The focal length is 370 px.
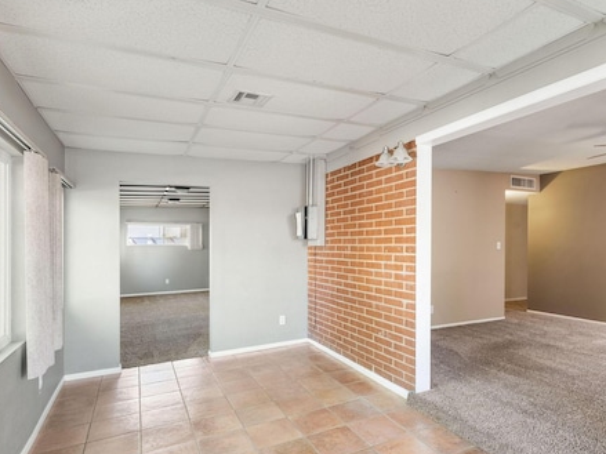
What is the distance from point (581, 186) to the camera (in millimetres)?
5599

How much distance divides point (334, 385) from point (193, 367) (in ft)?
5.30

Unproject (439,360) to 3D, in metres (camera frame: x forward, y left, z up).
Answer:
(3.76, -1.48, -1.44)

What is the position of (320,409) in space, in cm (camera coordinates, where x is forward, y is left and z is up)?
(292, -16, -150)

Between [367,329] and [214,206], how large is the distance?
2.30 meters

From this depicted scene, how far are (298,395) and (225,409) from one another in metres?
0.63

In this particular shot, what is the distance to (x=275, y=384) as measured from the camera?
348 centimetres

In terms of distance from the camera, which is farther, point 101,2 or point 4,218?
point 4,218

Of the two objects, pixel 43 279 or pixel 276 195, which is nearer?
pixel 43 279

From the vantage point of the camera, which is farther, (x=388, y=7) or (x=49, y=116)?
(x=49, y=116)

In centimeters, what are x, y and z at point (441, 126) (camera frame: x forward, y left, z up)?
(272, -104, 74)

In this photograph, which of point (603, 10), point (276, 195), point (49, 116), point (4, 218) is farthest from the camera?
point (276, 195)

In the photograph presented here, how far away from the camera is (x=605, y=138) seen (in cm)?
394

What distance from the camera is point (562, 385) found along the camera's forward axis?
2958 millimetres

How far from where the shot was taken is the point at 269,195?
478 cm

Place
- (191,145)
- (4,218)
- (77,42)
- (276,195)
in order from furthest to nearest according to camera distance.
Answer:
(276,195), (191,145), (4,218), (77,42)

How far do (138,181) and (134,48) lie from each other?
2425mm

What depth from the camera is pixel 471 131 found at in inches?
103

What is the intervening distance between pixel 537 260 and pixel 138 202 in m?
8.41

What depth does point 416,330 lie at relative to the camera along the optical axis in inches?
117

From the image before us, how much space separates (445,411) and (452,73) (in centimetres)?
237

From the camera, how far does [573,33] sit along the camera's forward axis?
177 centimetres

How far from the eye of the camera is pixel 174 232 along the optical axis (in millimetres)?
10370
